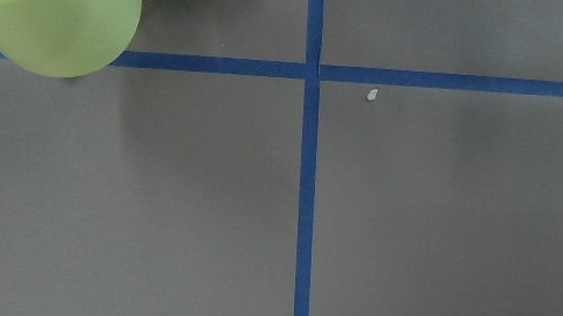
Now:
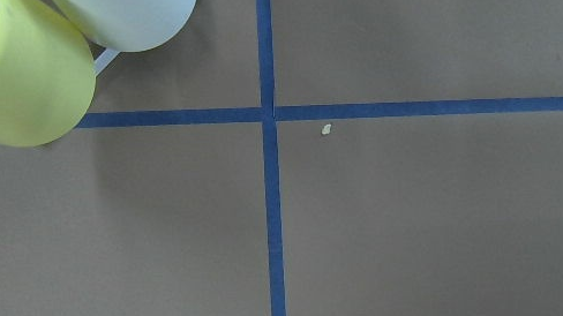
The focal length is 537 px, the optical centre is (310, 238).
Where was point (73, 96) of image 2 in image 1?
[118, 27]
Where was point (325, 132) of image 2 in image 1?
[371, 97]
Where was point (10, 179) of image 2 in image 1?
[27, 113]
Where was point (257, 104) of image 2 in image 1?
[302, 60]
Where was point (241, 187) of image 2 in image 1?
[276, 147]
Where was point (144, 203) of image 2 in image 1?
[171, 154]
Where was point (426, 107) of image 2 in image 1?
[478, 82]
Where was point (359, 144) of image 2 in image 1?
[404, 114]
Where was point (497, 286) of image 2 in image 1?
[529, 277]
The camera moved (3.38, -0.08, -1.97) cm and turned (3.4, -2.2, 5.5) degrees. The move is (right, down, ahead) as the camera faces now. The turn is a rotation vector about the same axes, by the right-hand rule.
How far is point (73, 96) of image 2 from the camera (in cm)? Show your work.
In image 1: (118, 27)
Lens distortion: small
Corrected for the turn = (118, 27) rotated by (-3.4, 2.2, -5.5) degrees = (127, 83)
Disparity in x = 127 − 73 = 54 px
Pixels from centre = 127 − 310 = -183 px
Depth = (focal length × move right − pixels from centre × move ahead) ÷ disparity = (537 × 3.38 − (-183) × (-1.97)) ÷ 54 = (1815.06 − 360.51) ÷ 54 = 1454.55 ÷ 54 = 26.9 cm
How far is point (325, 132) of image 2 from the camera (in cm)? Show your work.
In image 1: (371, 97)
Lens distortion: small
Corrected for the turn = (371, 97) rotated by (-3.4, 2.2, -5.5) degrees = (379, 124)
Disparity in x = 379 − 325 = 54 px
Pixels from centre = 379 − 310 = 69 px
Depth = (focal length × move right − pixels from centre × move ahead) ÷ disparity = (537 × 3.38 − 69 × (-1.97)) ÷ 54 = (1815.06 − (-135.93)) ÷ 54 = 1950.99 ÷ 54 = 36.1 cm
